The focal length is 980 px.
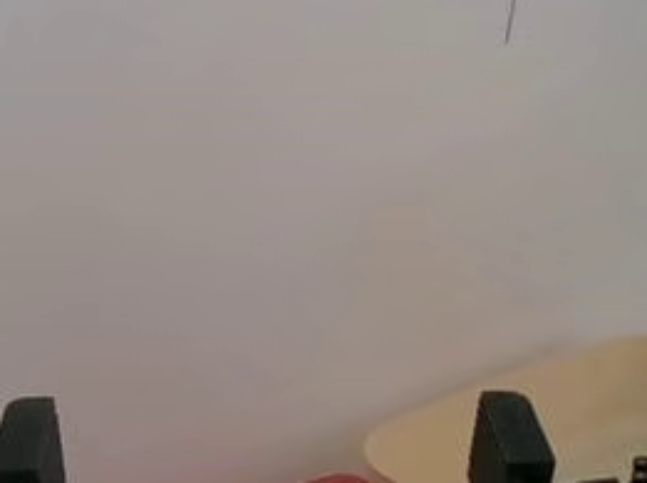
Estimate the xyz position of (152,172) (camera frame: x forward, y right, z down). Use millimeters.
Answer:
(467, -82, -33)

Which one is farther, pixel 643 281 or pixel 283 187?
pixel 643 281

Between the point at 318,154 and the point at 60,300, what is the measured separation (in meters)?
0.166

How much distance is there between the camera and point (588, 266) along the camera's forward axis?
72.1cm

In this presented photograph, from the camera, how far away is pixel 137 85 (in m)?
0.452

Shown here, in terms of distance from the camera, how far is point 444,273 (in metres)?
0.622

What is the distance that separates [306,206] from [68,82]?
15.8 centimetres

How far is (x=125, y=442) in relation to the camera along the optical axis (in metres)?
0.483

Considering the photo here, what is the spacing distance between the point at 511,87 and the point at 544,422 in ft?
0.727

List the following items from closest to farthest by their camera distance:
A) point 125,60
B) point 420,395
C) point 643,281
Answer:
point 125,60, point 420,395, point 643,281

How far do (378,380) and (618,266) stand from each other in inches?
9.63

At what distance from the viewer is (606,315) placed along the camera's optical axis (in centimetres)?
74.8

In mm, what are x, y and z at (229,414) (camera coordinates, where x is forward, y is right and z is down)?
(526, -51, 95)

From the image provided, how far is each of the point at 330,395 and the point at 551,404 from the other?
174mm

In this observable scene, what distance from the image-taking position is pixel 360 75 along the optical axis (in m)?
0.544

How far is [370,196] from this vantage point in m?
0.567

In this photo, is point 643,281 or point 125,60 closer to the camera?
point 125,60

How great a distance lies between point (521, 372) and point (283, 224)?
0.211 m

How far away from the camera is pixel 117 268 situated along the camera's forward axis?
0.464m

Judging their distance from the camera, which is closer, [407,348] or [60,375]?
[60,375]

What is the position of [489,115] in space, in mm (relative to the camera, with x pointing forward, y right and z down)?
(620, 102, -77)

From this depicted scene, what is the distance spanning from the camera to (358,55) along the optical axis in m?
0.540

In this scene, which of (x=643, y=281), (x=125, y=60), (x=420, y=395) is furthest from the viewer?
(x=643, y=281)
